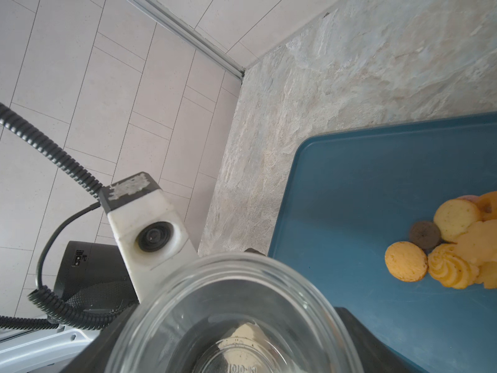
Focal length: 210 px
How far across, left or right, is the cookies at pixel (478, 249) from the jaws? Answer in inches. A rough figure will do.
9 inches to the right
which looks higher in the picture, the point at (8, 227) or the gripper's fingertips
the point at (8, 227)
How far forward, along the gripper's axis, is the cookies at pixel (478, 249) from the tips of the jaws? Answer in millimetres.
88 millimetres
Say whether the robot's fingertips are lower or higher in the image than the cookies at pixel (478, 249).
lower
